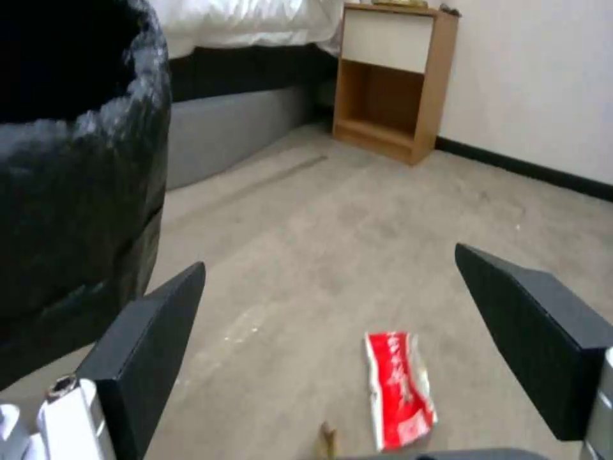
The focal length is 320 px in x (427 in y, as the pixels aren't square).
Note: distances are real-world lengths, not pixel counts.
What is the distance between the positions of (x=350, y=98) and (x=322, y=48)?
9.40 inches

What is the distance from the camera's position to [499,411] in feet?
1.531

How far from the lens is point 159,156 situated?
25.4cm

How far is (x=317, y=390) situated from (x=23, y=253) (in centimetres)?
37.4

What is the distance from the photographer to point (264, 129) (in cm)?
124.7

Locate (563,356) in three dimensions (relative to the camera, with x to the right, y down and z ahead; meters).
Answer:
(0.063, 0.024, 0.076)

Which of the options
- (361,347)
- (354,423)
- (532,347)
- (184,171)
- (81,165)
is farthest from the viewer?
(184,171)

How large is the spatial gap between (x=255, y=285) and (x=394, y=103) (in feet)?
3.824

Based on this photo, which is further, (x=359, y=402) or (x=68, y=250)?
(x=359, y=402)

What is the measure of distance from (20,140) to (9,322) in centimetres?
9.3

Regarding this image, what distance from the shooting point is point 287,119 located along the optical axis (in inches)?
56.01

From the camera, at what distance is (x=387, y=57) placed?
4.034ft

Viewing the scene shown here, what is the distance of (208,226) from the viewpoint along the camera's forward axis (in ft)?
2.590

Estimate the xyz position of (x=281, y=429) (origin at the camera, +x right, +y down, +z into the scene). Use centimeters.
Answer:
(-3.2, 20.1, 41.5)

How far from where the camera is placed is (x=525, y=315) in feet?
0.292

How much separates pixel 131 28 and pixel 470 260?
0.322 meters

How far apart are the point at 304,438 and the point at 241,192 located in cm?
64.5

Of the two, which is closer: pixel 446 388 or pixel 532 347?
pixel 532 347

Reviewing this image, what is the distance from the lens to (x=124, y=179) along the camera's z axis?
0.728ft

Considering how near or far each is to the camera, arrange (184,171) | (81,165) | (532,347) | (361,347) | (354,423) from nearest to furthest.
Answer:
(532,347)
(81,165)
(354,423)
(361,347)
(184,171)

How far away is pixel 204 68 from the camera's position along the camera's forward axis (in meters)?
0.907

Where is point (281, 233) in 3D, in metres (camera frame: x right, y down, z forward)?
(-0.062, 0.012, 0.795)

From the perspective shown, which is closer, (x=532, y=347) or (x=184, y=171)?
(x=532, y=347)
